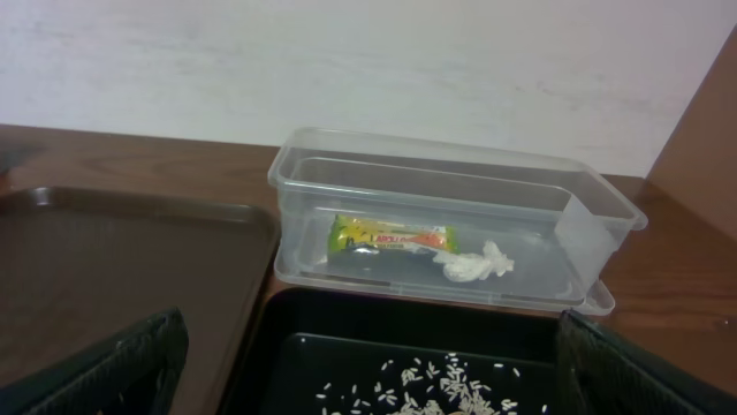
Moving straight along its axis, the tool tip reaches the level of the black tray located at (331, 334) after 15.5 cm.
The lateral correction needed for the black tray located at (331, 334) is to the left.
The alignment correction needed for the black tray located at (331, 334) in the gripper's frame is 2.8 cm left and 14.5 cm down.
